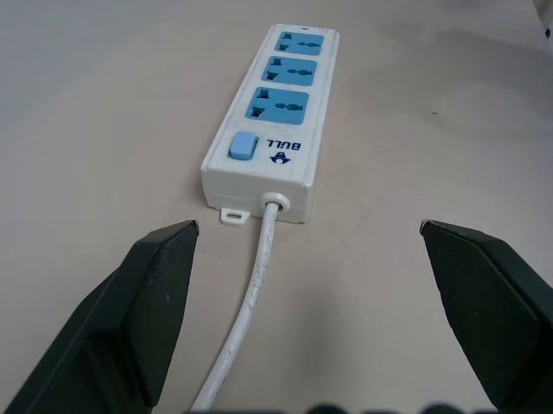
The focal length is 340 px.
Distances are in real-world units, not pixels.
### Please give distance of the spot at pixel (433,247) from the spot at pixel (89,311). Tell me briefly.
Roughly 86 millimetres in a straight line.

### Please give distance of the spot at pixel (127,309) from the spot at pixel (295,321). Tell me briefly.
Roughly 102 millimetres in a straight line.

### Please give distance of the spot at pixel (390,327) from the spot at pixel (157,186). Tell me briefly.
Roughly 148 millimetres in a straight line.

